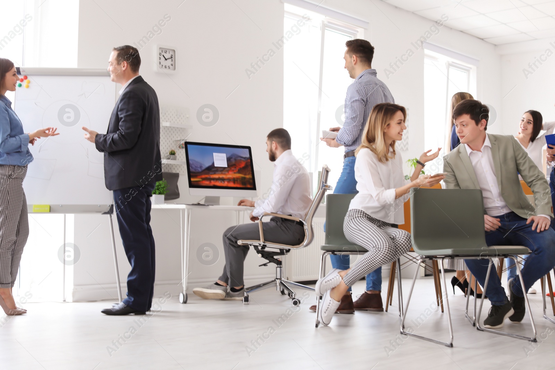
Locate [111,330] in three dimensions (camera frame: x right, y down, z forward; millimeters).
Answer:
(-851, 749, 2582)

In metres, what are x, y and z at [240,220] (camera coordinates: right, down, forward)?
(-0.34, 0.33, 4.71)

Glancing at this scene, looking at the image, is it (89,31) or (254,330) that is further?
(89,31)

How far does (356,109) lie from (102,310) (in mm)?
2019

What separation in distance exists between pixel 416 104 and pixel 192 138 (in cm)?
341

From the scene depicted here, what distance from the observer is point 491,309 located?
2.74 m

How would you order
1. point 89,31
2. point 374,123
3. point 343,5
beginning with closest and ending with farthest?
1. point 374,123
2. point 89,31
3. point 343,5

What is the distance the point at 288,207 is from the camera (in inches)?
142

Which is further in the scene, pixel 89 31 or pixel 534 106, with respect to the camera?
pixel 534 106

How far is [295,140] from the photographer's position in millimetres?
5391

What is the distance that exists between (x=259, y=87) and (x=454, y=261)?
7.95 feet

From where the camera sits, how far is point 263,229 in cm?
350

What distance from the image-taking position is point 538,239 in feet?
8.56

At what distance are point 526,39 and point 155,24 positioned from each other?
235 inches

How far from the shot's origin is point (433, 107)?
23.2 feet

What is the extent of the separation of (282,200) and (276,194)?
0.22ft

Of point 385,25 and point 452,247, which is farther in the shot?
point 385,25

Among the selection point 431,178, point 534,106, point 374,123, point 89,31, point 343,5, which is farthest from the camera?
point 534,106

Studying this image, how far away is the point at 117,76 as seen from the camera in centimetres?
312

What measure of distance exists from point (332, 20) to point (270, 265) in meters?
2.83

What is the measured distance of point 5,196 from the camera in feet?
9.75

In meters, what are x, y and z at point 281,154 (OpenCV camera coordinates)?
(0.03, -0.22, 3.71)

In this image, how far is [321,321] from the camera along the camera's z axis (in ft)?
9.03
